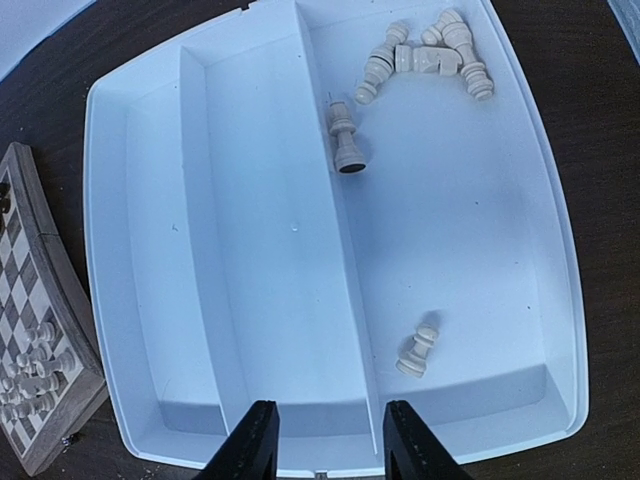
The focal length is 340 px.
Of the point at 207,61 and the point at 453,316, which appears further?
the point at 207,61

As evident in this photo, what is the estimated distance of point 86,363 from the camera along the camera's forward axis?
201 mm

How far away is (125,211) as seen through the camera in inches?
8.68

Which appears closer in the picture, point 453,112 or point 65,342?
point 453,112

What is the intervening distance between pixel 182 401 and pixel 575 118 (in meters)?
0.32

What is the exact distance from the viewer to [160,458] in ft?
0.54

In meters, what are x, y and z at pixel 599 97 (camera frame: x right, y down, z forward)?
(0.178, -0.090, 0.156)

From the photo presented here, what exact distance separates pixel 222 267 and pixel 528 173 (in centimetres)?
17.9

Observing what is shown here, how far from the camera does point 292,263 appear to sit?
191 mm

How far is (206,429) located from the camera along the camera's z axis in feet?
0.65

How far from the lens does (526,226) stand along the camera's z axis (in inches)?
6.42

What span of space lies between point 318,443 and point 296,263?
0.11 meters

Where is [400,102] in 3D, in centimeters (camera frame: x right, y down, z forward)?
(4.3, -7.7, 18.2)

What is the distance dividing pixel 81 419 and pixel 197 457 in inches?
5.92

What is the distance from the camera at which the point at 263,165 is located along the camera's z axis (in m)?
0.20

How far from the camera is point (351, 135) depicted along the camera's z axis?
0.18 m

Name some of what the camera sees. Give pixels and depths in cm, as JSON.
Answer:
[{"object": "lone pawn", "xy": [418, 351], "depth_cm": 16.5}, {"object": "white tray", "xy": [250, 250], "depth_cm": 19.7}]

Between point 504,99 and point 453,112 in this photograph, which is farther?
point 453,112
